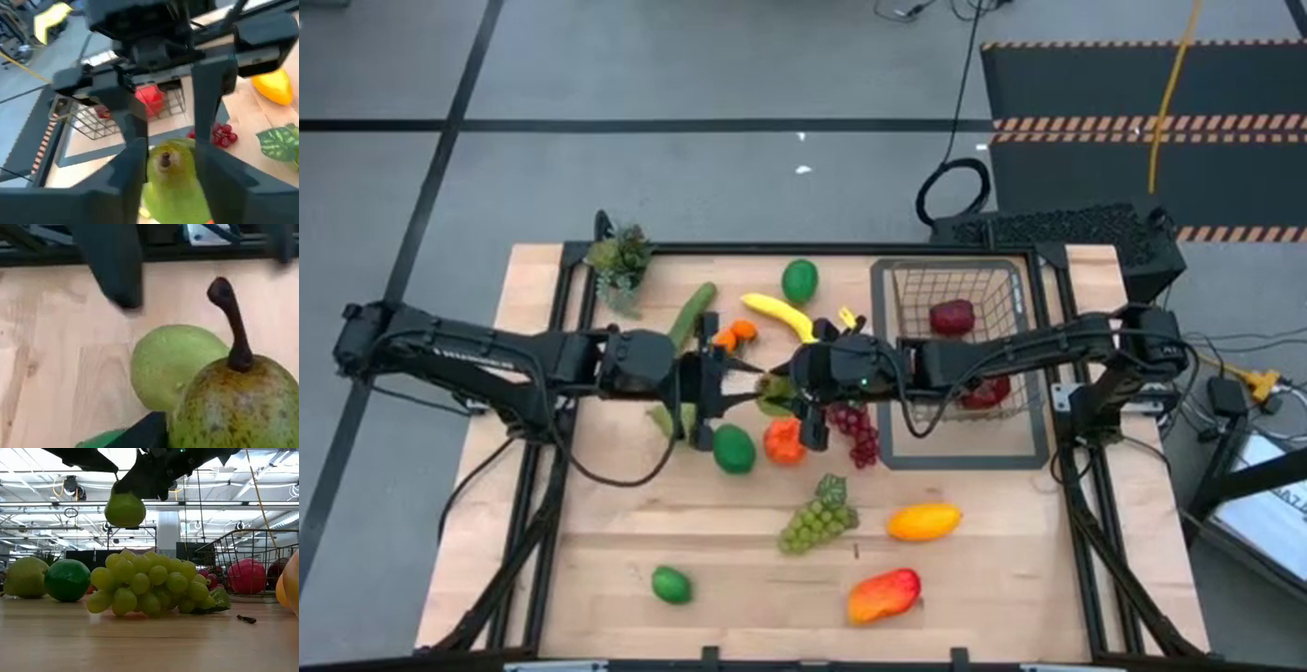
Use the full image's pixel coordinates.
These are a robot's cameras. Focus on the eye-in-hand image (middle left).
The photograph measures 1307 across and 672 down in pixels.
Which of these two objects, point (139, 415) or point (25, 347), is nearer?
point (139, 415)

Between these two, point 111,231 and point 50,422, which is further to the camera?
point 50,422

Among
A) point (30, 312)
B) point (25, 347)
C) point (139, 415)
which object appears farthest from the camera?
point (30, 312)

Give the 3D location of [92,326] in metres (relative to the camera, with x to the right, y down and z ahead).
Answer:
(-0.054, -0.008, 0.420)

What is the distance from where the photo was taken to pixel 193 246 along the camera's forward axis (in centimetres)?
48.2

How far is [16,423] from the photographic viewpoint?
345 mm

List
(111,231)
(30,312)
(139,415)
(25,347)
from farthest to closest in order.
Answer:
(30,312), (25,347), (139,415), (111,231)

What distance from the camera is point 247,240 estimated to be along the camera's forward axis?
48.4 cm

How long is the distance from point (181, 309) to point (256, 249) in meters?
0.127

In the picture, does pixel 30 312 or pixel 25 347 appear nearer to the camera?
pixel 25 347

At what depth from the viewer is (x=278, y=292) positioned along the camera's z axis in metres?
0.444

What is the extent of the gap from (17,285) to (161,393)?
24.4 centimetres

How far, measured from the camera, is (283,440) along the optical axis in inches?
3.24

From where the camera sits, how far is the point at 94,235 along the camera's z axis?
0.267ft

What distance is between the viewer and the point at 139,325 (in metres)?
0.419

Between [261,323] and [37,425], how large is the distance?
22.7cm

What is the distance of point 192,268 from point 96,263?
0.411m

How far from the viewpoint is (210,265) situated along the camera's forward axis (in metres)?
0.486

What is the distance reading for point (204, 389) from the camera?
3.60 inches

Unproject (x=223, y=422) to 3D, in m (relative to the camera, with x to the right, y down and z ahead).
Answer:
(0.015, 0.018, 0.085)

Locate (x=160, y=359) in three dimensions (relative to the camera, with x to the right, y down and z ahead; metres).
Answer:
(0.009, 0.017, 0.302)

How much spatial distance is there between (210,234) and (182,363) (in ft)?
0.799

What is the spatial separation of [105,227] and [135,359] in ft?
0.784
